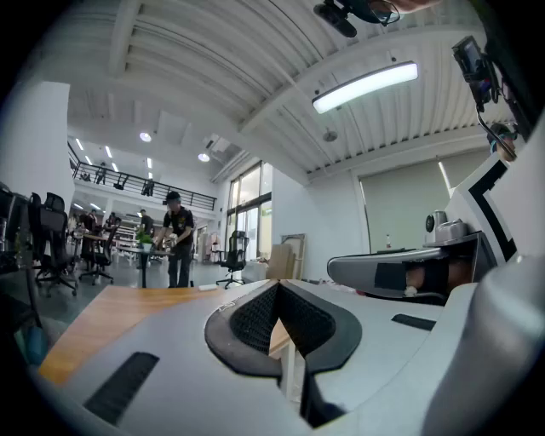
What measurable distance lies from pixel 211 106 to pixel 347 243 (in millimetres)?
3018

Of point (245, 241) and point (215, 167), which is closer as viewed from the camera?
point (245, 241)

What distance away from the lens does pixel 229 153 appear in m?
5.440

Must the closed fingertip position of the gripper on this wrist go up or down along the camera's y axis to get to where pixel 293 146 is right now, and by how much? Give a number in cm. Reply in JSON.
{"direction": "up", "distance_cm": 128.4}

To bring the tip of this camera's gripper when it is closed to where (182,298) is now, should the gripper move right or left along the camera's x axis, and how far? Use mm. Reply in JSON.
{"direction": "left", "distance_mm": 674}

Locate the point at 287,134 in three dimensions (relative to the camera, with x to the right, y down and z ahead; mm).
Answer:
(199, -1292, 1809)

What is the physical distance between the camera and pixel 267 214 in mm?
4243

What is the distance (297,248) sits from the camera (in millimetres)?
2765

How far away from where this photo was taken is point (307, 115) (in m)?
1.466

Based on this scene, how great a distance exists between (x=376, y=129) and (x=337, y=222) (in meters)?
1.776

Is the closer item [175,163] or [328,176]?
[328,176]

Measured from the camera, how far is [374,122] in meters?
1.346

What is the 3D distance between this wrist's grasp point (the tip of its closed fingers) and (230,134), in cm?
195.5

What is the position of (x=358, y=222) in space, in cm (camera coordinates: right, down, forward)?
(152.9, 11.3, 212.3)

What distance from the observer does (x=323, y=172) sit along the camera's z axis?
2.650 metres

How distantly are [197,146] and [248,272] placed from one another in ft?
18.685

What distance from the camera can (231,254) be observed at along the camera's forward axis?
241.8 centimetres

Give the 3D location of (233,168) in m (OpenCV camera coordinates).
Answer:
(-1.896, -2.247, 5.615)

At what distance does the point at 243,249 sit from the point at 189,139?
17.278 ft

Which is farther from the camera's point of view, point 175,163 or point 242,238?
point 175,163

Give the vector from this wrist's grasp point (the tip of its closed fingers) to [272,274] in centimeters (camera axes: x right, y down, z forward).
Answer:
(-4.8, 128.1, 269.1)

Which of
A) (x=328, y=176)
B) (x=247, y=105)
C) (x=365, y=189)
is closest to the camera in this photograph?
(x=247, y=105)

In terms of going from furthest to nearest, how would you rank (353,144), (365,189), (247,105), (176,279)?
(365,189)
(353,144)
(176,279)
(247,105)

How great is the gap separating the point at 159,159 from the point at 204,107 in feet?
18.372

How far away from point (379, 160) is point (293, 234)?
95.55 inches

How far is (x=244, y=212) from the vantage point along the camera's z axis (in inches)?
200.91

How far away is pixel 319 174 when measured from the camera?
2701 millimetres
